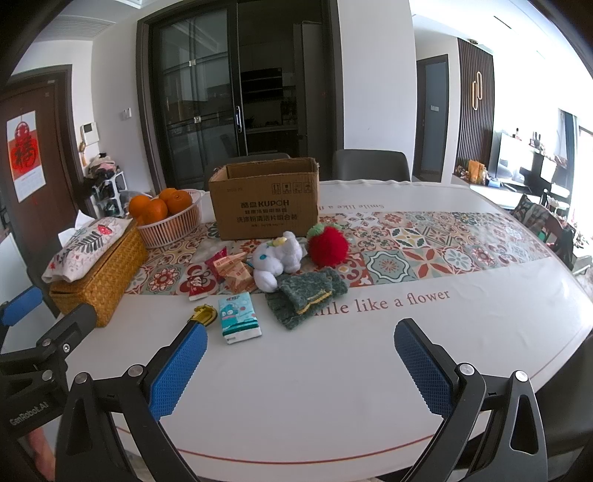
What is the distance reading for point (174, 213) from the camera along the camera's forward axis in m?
0.516

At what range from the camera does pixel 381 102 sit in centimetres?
131.2

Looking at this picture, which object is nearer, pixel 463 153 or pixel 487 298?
pixel 487 298

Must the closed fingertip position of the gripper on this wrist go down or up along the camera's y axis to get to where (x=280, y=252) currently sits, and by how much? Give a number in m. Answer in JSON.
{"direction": "up", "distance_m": 0.041}

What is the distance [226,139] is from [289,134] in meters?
1.815

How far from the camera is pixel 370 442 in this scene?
181 mm

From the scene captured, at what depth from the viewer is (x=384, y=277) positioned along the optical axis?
0.396m

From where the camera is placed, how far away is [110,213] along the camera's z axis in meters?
1.456

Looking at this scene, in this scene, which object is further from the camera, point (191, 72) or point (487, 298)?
point (191, 72)

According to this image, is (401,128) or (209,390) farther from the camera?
(401,128)

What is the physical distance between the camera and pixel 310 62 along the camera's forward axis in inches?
51.48

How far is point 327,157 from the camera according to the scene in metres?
1.774

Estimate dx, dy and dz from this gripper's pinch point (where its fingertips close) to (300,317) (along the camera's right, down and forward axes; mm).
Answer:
(0, 55, 196)

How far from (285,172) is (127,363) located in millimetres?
550

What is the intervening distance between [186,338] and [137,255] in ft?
1.623

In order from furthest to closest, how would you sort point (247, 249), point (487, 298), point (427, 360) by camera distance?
1. point (247, 249)
2. point (487, 298)
3. point (427, 360)

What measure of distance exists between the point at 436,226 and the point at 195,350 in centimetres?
63.2

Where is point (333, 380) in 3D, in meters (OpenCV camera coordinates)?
(0.041, 0.156, 0.252)

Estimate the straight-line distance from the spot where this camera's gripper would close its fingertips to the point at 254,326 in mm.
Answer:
188

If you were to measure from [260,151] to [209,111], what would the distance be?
1.844m

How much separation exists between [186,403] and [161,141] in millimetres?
1955

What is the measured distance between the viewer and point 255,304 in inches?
14.23

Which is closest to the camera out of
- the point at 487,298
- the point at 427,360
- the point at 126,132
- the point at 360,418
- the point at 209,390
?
the point at 427,360

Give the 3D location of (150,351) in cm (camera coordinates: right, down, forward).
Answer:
(-23.5, 15.1, 28.0)

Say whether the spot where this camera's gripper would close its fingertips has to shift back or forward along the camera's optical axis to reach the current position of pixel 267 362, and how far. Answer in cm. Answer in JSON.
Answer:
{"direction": "forward", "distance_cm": 14.8}

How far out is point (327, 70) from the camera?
1.320 meters

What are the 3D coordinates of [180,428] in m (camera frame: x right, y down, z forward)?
(-0.147, 0.213, 0.192)
